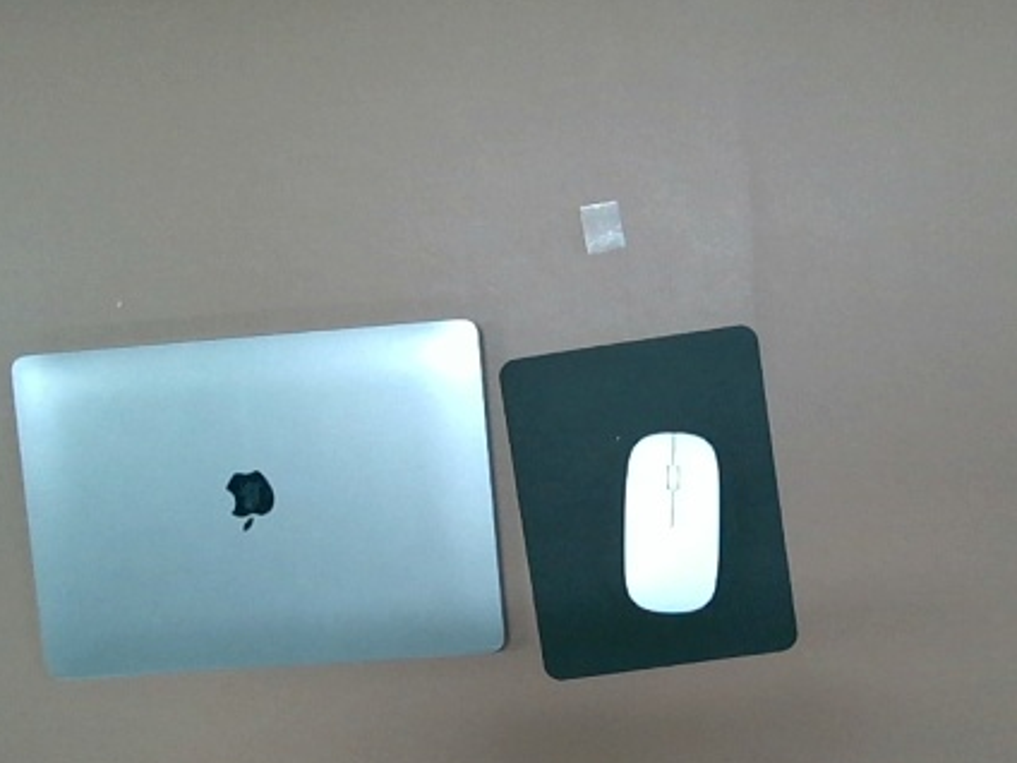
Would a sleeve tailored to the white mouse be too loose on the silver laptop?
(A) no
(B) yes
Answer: (A)
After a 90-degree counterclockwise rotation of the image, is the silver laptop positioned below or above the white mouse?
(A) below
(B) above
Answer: (A)
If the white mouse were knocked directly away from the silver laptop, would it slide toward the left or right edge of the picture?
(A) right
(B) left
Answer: (A)
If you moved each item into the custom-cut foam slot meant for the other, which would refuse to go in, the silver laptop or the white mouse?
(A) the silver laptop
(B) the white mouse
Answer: (A)
